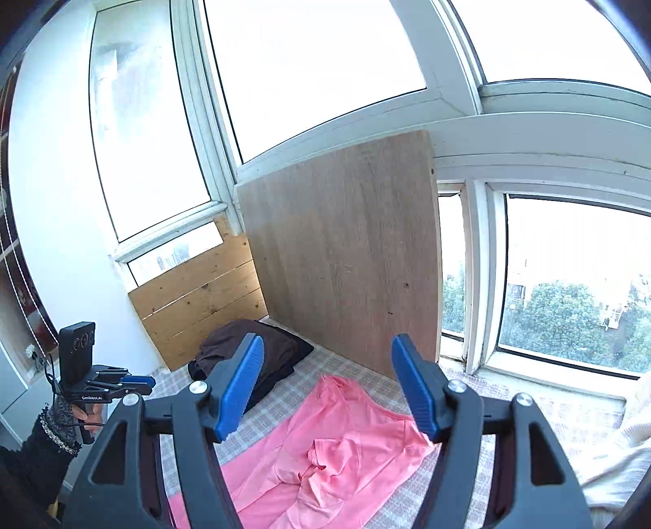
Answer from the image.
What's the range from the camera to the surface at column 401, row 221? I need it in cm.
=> 34.1 centimetres.
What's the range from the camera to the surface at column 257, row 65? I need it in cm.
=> 46.8 centimetres.
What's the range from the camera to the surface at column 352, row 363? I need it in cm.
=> 52.9 centimetres.
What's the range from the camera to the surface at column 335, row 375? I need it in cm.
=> 48.9 centimetres.
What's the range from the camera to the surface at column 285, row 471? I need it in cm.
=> 30.6 centimetres.
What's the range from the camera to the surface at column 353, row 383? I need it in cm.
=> 45.6 centimetres.
